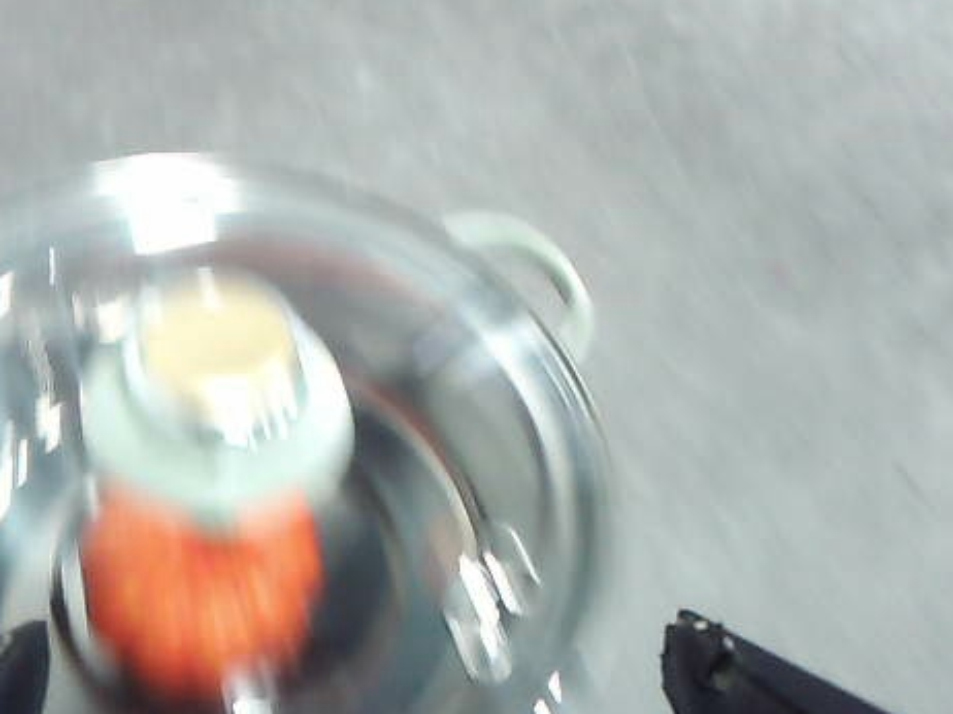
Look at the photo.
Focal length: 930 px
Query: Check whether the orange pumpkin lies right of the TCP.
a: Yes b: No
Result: b
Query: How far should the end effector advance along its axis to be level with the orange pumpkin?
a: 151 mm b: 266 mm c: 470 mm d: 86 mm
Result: a
